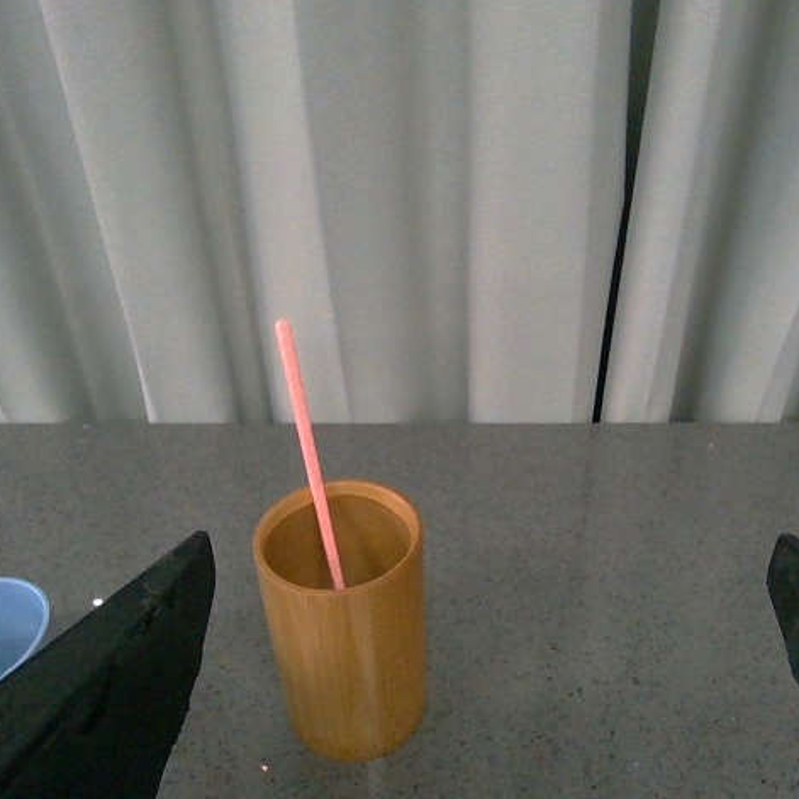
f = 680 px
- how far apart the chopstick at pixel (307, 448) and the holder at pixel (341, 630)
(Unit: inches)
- It's about 3.6 in.
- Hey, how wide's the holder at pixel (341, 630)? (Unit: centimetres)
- roughly 7.3 cm
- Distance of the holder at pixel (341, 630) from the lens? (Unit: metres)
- Looks like 0.298 m.
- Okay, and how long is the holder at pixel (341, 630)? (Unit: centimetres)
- Best guess, 14.5 cm.
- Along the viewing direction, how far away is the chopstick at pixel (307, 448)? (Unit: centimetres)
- 34.0 cm from the camera.
